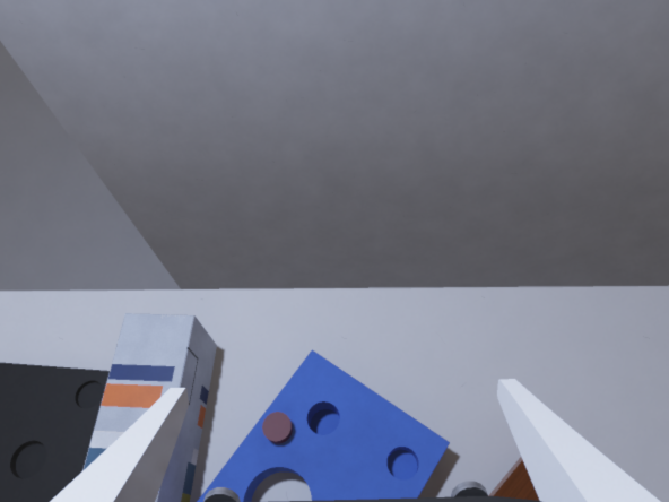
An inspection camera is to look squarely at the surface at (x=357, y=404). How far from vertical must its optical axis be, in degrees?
0°
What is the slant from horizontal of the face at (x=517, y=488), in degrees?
22°
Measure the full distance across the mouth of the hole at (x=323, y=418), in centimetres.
2.8 centimeters
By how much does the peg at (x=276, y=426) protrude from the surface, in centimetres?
1.1 centimeters
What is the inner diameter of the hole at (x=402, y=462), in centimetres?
2.5 centimeters
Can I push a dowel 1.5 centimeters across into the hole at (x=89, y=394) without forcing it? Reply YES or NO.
YES
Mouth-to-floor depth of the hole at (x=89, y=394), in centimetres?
0.6 centimeters
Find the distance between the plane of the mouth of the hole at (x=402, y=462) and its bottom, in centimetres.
1.5 centimeters
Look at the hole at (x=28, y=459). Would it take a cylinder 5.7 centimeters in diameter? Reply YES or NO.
NO
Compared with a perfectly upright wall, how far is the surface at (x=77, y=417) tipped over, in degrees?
90°
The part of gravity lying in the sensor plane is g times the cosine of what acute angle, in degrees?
59°
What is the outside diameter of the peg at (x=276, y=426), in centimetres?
2.4 centimeters
